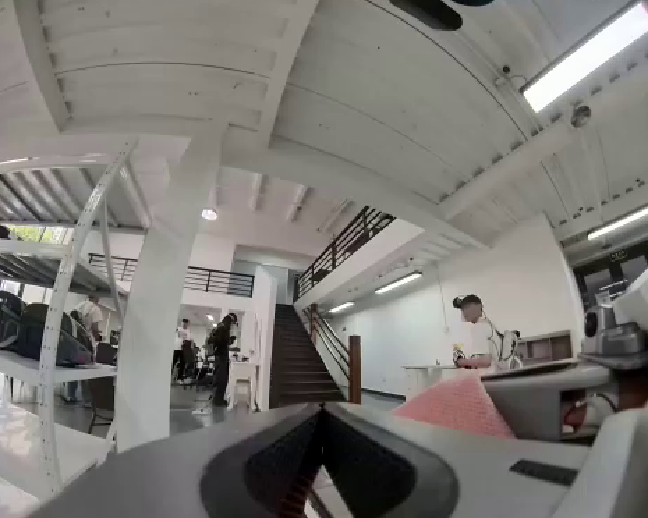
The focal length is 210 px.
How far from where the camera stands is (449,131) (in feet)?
5.085

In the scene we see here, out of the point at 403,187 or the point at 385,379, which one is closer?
the point at 403,187

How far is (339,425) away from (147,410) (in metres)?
1.179

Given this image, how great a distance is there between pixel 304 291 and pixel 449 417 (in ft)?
20.859

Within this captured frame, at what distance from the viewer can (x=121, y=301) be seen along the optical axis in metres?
0.824

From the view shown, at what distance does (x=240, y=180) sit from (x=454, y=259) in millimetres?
5133

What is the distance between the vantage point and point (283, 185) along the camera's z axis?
549.2cm

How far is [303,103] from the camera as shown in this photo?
144.5 cm

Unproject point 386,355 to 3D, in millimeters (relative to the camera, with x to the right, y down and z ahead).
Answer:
(1294, 1928, 3849)

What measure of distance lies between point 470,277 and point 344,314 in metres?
3.338

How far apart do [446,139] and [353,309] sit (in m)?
4.397

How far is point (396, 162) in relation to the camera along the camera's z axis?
74.76 inches

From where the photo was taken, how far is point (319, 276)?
570.8cm

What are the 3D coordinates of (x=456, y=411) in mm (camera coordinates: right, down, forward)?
(76, 82, 87)

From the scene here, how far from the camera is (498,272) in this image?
8.364 feet

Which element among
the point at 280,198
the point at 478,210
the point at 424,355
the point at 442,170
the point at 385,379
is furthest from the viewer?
the point at 280,198

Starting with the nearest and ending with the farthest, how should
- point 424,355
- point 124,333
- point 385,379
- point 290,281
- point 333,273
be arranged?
point 124,333
point 424,355
point 385,379
point 333,273
point 290,281

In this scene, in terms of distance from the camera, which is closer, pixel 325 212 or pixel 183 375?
pixel 183 375

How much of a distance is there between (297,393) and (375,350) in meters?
1.996

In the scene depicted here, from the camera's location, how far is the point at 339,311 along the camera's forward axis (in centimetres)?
557.7

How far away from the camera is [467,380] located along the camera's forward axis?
0.100m

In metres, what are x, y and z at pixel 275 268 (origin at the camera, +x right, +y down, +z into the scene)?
(-1.643, 0.284, 6.965)

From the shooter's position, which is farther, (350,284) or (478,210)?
(350,284)
